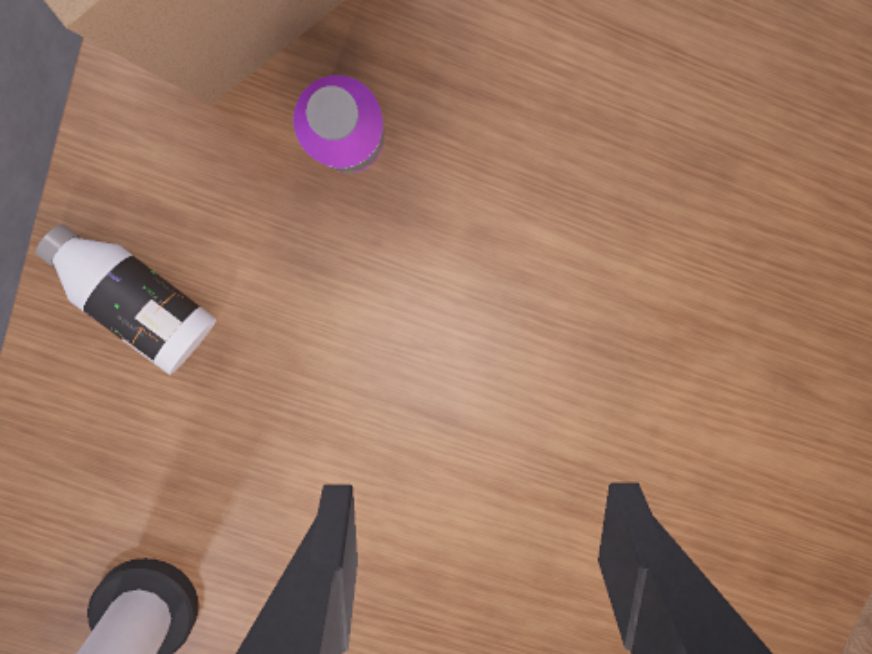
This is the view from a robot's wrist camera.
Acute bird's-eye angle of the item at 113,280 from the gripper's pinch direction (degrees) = 40°
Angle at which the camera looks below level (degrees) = 79°
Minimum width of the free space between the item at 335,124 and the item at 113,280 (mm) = 148 mm
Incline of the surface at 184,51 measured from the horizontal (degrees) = 90°
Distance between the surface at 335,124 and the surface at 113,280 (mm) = 220 mm
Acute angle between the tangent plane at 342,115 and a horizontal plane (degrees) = 0°
